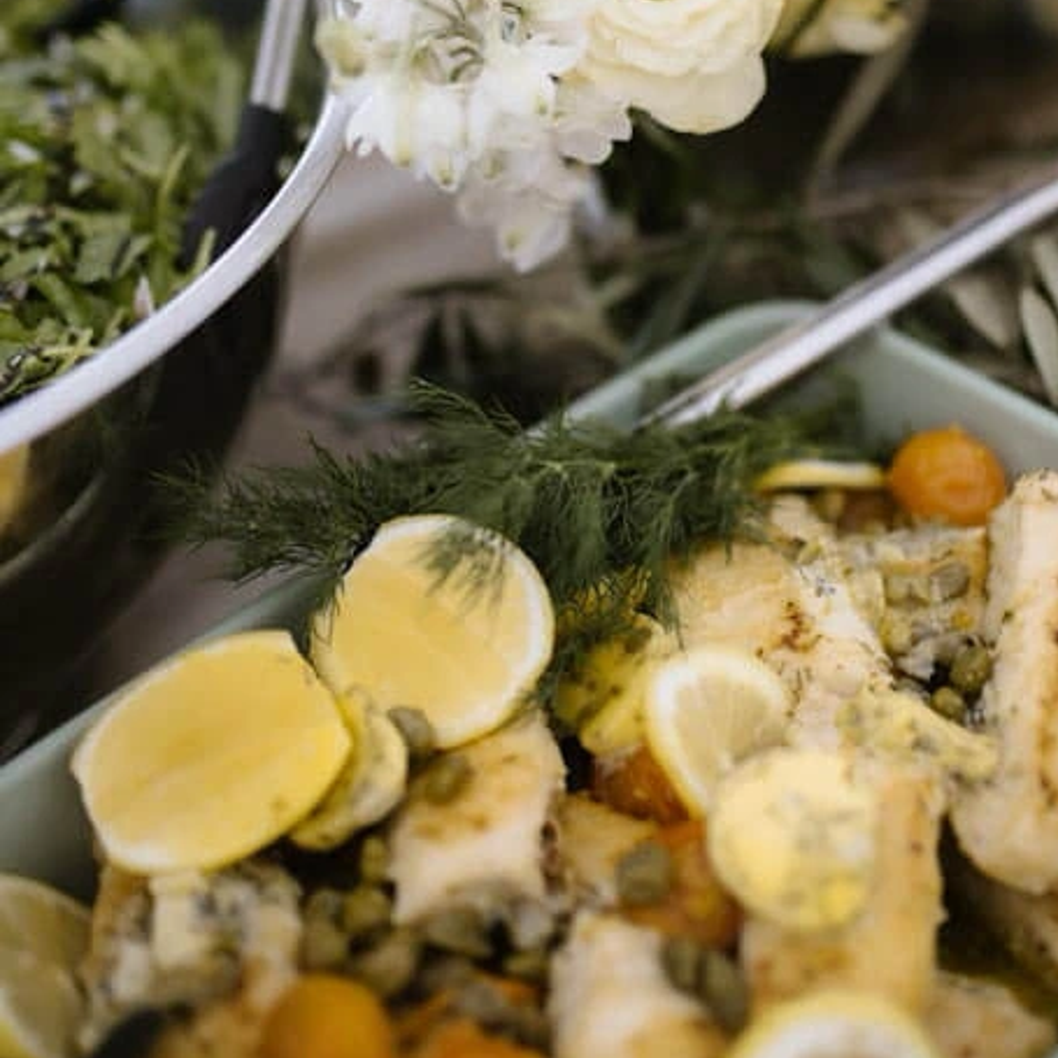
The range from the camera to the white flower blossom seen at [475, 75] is 0.482 m.
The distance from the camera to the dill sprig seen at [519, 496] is 0.491 m.
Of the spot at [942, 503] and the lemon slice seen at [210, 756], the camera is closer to the lemon slice seen at [210, 756].
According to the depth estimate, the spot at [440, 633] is 0.478 m from the camera.
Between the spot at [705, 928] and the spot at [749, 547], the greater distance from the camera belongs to the spot at [749, 547].
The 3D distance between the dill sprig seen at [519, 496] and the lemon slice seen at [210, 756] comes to 0.090 m.
